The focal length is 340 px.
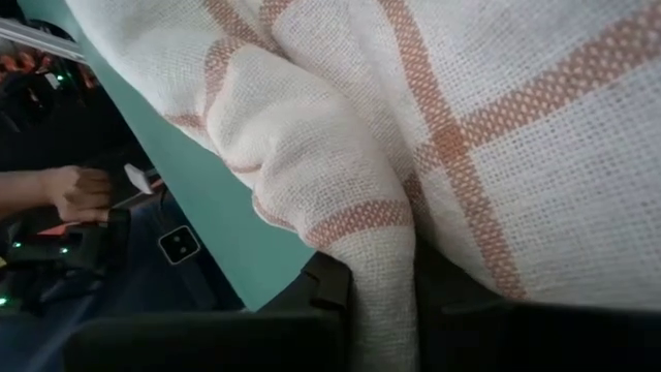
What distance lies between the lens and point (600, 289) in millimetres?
75

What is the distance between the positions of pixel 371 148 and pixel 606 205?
55 mm

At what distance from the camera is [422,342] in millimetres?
73

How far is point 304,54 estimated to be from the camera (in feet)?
0.349

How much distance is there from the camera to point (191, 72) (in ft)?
0.350

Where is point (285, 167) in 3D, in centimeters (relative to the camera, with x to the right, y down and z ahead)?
(-1.3, -0.5, 9.1)

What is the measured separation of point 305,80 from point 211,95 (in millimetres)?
31

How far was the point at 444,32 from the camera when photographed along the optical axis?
0.073 meters

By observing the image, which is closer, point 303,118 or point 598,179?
point 598,179

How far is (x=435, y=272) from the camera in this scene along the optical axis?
0.075 m

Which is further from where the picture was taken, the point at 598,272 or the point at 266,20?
the point at 266,20

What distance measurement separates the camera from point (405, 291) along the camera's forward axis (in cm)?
7.8

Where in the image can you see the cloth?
[309,155]

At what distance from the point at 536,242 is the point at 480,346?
0.042 meters

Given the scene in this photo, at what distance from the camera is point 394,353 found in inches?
3.16

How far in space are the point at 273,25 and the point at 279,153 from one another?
0.047 m

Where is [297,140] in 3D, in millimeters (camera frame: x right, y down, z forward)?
(-10, -13, 93)
